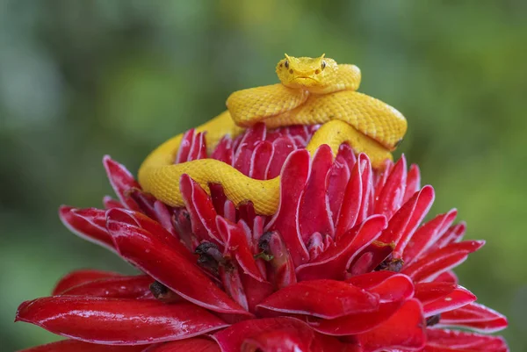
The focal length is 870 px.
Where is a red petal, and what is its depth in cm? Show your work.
Position in the image: (118, 319)
Endpoints: (18, 313), (225, 326)
Apparent size = √((225 - 18)² + (326 - 313)²) = 207 px
Real size ≈ 7.0 cm
Depth = focal length × real size / apparent size = 870 × 7.0 / 207 = 29.4 cm
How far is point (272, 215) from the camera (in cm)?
31.1
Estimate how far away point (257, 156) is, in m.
0.325
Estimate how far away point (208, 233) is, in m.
0.311
